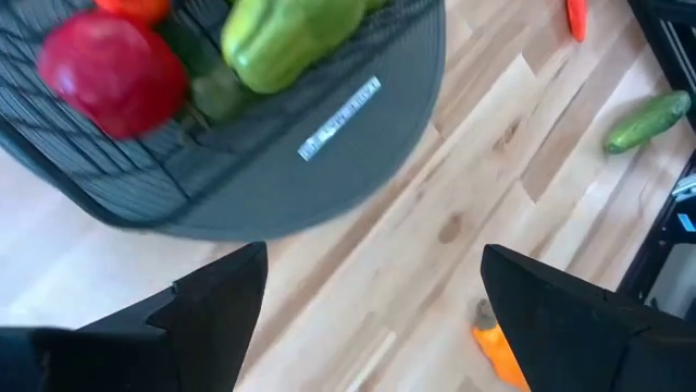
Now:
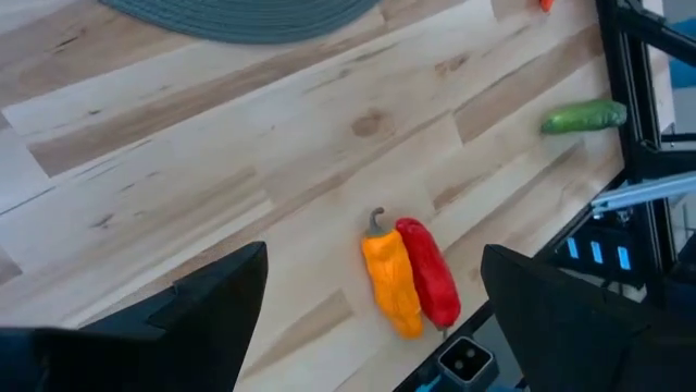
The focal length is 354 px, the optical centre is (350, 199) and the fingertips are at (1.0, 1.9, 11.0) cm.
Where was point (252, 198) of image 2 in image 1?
[379, 336]
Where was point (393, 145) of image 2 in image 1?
[475, 236]
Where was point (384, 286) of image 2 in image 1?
[503, 365]
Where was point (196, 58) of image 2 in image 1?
[306, 246]
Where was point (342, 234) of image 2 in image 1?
[455, 332]
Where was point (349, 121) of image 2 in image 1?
[435, 234]
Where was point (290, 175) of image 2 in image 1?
[402, 303]
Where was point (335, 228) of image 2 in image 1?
[449, 329]
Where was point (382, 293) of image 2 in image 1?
[502, 370]
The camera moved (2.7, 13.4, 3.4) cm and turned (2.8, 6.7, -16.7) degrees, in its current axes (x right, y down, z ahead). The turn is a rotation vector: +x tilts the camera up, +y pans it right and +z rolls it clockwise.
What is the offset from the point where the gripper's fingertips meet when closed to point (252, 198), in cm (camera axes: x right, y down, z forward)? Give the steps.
Same point in image 1: (379, 336)
Lens distortion: small
Without the rotation = (379, 336) rotated by (-2.8, -6.7, 16.7) degrees = (294, 353)
Parallax in y = 353 − 198 = 155 px
Pixels from centre = 353 − 199 = 154 px
Depth = (focal length × move down − pixels from centre × move ahead) ÷ parallax = (354 × 13.4 − 154 × 3.4) ÷ 155 = (4743.6 − 523.6) ÷ 155 = 4220 ÷ 155 = 27.2 cm
Right of the camera = (x − centre x) × depth ÷ focal length = (252 − 350) × 27.2 ÷ 354 = -7.5 cm
Down from the camera = (y − centre y) × depth ÷ focal length = (198 − 199) × 27.2 ÷ 354 = -0.1 cm
Offset = (right, down, depth) − fingertips = (-7.5, -0.1, 27.2) − (1.0, 1.9, 11.0) = (-8.5, -2.0, 16.2) cm
Between the fingers? no
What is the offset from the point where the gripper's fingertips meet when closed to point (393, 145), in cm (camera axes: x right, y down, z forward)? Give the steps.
Same point in image 1: (475, 236)
Lens distortion: small
Without the rotation = (475, 236) rotated by (-2.8, -6.7, 16.7) degrees = (414, 280)
Parallax in y = 280 − 145 = 135 px
Pixels from centre = 280 − 199 = 81 px
Depth = (focal length × move down − pixels from centre × move ahead) ÷ parallax = (354 × 13.4 − 81 × 3.4) ÷ 135 = (4743.6 − 275.4) ÷ 135 = 4468.2 ÷ 135 = 33.1 cm
Right of the camera = (x − centre x) × depth ÷ focal length = (393 − 350) × 33.1 ÷ 354 = 4.0 cm
Down from the camera = (y − centre y) × depth ÷ focal length = (145 − 199) × 33.1 ÷ 354 = -5.0 cm
Offset = (right, down, depth) − fingertips = (4.0, -5.0, 33.1) − (1.0, 1.9, 11.0) = (3.0, -6.9, 22.1) cm
Between the fingers? no
